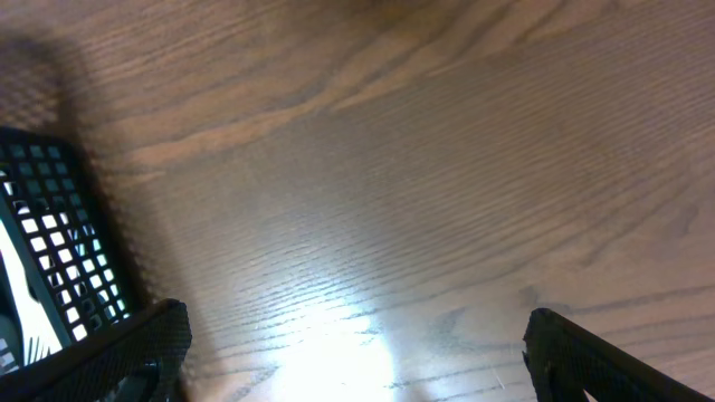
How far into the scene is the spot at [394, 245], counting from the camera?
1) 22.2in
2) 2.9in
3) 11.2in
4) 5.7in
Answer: 3)
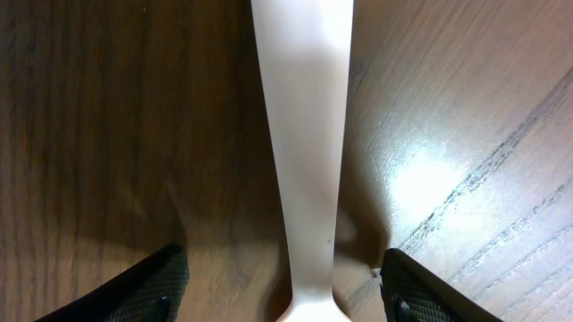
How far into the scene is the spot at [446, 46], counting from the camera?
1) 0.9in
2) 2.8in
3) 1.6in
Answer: 2)
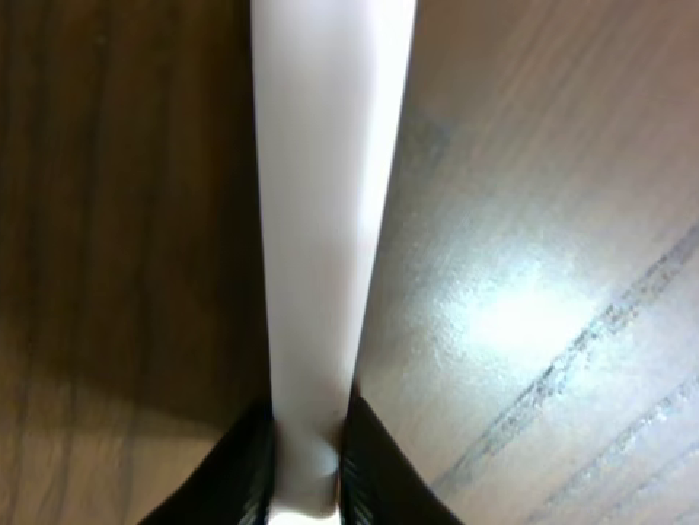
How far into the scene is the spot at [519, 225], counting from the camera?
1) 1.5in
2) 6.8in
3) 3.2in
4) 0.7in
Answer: 3)
